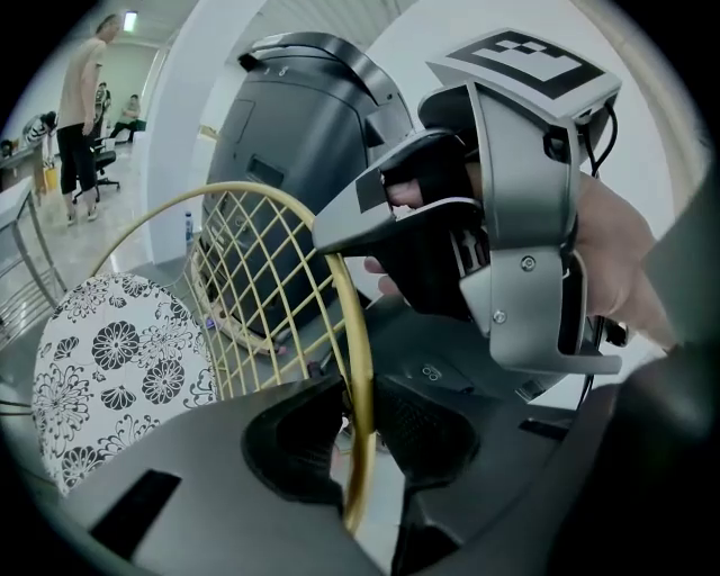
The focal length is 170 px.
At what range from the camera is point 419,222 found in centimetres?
9.0

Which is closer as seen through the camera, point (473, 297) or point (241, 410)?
point (241, 410)

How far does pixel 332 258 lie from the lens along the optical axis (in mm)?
123

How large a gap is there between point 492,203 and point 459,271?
0.05m

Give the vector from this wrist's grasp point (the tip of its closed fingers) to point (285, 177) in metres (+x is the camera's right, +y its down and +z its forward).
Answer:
(-0.199, -0.337, 0.256)

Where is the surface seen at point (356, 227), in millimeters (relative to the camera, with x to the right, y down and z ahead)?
(-3, -38, 104)

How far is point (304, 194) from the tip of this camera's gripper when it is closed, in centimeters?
41.4

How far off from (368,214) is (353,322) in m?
0.06

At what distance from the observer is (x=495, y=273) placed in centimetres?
7.1

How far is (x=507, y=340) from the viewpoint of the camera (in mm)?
71

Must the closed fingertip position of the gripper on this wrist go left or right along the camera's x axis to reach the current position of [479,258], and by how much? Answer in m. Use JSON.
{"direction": "right", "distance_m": 0.071}

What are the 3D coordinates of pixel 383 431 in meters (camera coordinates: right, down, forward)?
(0.012, 0.074, 0.072)

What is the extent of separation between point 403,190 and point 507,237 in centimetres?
6.0

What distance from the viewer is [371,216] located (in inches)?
3.79

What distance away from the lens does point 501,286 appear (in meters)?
0.07

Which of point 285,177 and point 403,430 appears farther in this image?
point 285,177

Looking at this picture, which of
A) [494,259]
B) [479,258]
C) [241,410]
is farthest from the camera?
[479,258]

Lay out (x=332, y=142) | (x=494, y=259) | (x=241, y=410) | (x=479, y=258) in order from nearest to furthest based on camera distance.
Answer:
(x=241, y=410)
(x=494, y=259)
(x=479, y=258)
(x=332, y=142)

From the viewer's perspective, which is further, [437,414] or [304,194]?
[304,194]

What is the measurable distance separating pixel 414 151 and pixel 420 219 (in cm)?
4.1

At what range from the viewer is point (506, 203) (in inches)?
2.12

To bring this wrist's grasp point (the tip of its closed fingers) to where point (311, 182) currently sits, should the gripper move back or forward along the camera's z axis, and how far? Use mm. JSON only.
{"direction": "forward", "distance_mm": 251}

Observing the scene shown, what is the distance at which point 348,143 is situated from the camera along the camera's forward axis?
0.32m

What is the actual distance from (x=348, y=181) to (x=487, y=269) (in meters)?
0.39

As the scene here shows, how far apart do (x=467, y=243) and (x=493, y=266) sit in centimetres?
3.4

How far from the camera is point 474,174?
75 mm

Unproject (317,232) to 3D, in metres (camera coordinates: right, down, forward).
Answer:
(-0.033, -0.043, 0.125)
